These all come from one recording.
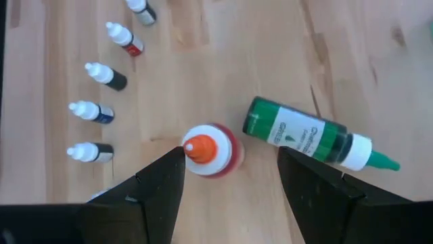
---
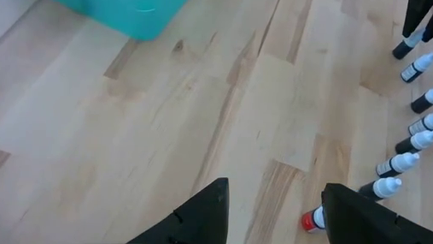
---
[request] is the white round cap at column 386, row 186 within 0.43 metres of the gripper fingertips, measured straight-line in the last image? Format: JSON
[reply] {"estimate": true}
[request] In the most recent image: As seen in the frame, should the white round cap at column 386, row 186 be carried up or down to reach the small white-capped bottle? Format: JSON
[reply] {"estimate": "up"}
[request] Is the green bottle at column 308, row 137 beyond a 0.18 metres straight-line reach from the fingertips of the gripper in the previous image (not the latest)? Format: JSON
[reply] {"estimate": false}
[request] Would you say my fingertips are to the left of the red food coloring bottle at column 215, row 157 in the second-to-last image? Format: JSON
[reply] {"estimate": false}
